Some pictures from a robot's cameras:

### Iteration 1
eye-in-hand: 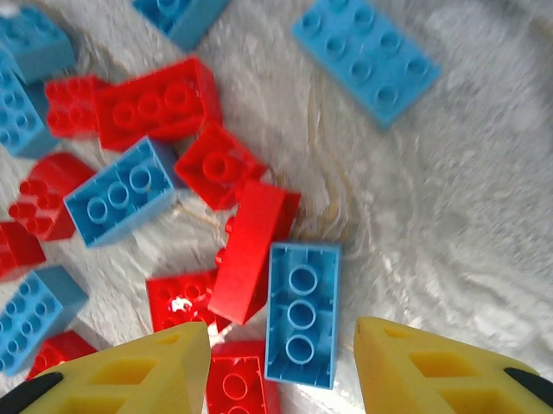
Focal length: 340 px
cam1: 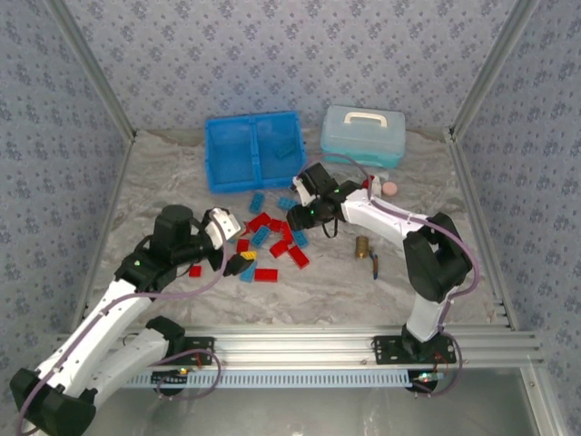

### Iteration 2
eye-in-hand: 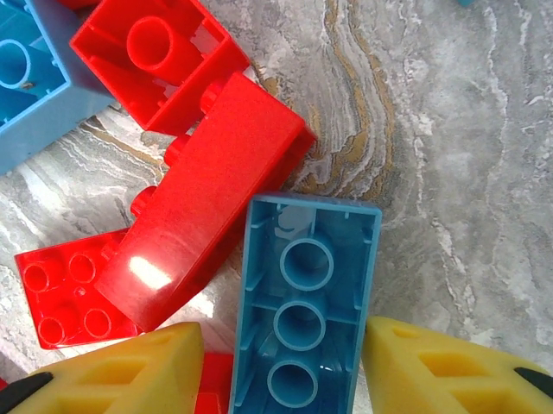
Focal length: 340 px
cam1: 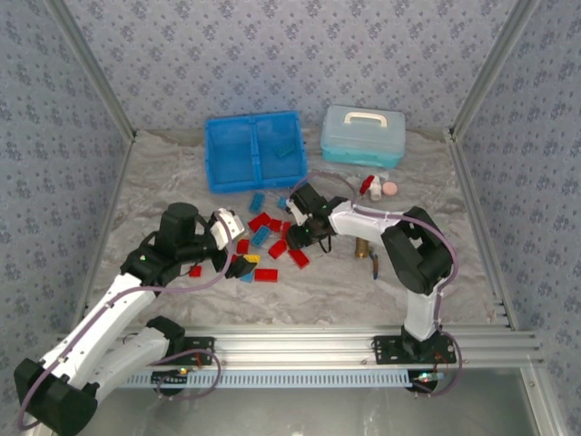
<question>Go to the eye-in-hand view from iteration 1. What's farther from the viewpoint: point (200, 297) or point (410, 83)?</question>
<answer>Point (200, 297).</answer>
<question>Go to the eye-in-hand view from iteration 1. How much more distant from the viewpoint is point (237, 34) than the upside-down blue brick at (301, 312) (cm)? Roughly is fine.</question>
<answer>3 centimetres.</answer>
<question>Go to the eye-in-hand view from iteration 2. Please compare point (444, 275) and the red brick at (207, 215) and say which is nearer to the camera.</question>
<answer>The red brick at (207, 215).</answer>
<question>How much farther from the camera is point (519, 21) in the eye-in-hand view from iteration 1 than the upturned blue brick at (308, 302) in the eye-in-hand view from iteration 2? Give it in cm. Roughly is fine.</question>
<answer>7 centimetres.</answer>
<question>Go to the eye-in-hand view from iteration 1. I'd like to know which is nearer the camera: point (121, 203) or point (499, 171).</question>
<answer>Point (499, 171).</answer>
